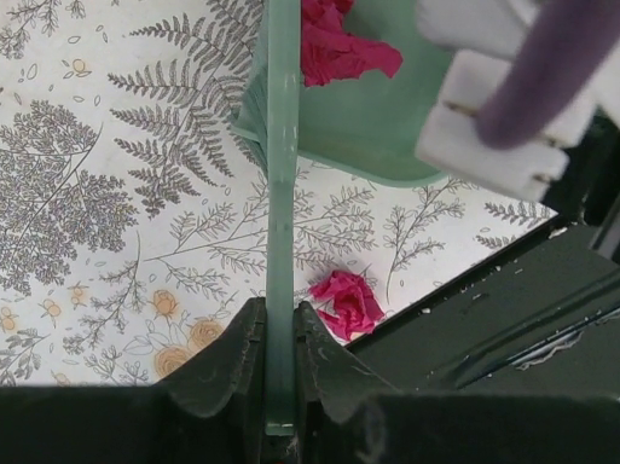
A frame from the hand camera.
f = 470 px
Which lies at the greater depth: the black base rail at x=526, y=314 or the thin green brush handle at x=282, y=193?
The black base rail.

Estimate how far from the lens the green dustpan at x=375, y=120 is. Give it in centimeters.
25 centimeters.

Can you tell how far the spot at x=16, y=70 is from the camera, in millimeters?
278 millimeters.

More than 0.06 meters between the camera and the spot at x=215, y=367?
Yep.

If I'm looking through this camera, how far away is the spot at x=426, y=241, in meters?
0.28 meters.

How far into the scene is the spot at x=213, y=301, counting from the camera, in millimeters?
320 millimeters.

